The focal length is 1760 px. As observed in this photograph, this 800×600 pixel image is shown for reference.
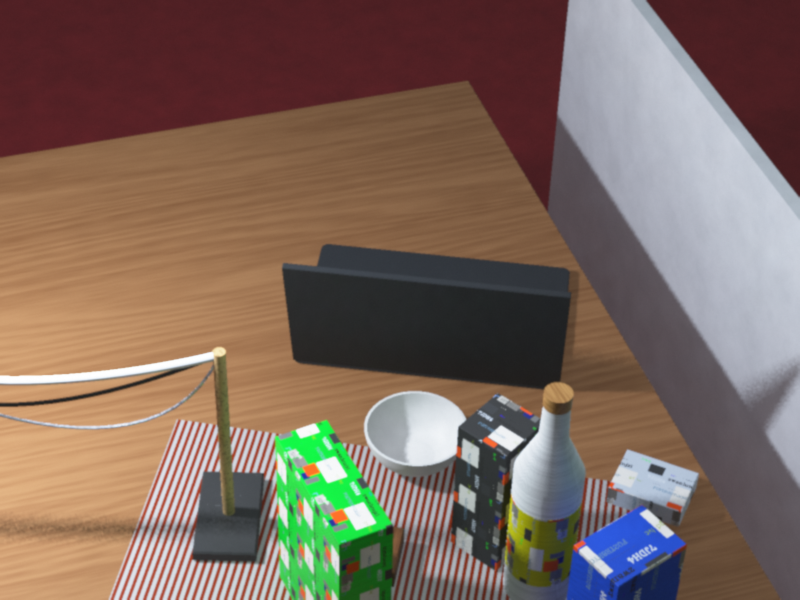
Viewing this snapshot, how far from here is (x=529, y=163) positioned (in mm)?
3959

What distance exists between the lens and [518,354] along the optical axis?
2.160 metres

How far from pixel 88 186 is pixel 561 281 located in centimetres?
69.0

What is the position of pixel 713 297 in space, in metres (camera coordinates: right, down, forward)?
(0.426, -0.003, 2.398)

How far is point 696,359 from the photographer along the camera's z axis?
249.3 centimetres

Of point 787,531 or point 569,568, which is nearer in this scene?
point 569,568

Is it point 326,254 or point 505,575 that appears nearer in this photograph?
point 505,575

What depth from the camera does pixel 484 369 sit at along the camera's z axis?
220.1 cm

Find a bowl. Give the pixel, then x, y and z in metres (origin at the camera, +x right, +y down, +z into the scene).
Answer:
(414, 432), at (0.018, 0.161, 2.150)

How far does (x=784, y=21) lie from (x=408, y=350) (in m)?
2.550

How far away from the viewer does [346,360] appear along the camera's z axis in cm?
222.7

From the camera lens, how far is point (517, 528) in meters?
1.891

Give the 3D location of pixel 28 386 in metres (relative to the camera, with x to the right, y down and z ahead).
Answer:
(-0.465, 0.108, 2.207)

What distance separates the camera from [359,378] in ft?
7.320

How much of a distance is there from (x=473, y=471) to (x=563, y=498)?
0.416 ft

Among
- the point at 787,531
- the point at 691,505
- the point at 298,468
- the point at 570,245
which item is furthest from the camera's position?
the point at 570,245

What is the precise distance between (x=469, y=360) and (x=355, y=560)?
1.603 feet

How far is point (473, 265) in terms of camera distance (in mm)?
2383
